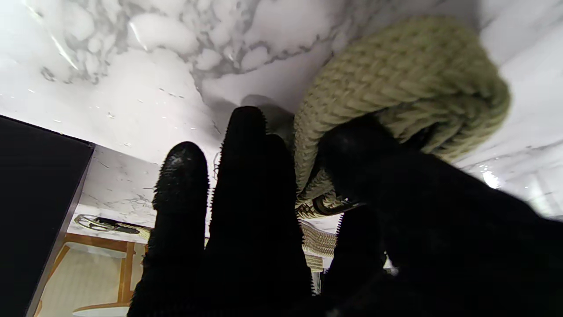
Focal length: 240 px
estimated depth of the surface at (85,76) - 100 mm
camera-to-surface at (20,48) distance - 87 mm
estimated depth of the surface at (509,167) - 166 mm
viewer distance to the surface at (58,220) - 123 mm
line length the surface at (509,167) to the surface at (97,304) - 680 mm
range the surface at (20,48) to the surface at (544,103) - 221 mm
